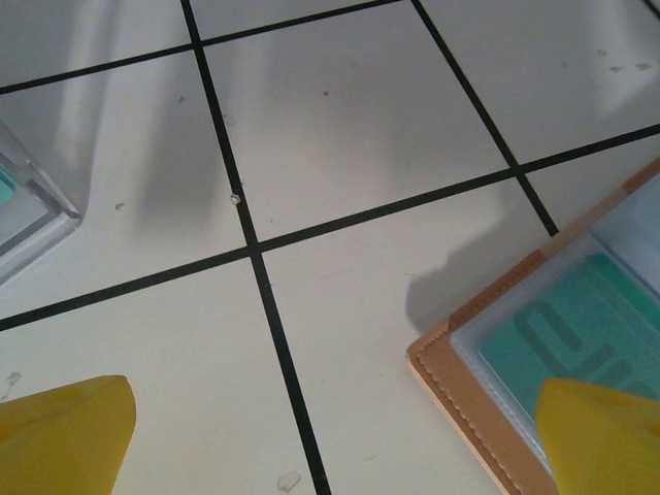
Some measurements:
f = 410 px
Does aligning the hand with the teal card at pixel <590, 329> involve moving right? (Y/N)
Y.
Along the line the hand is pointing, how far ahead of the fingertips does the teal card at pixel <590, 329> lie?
Roughly 0.028 meters.
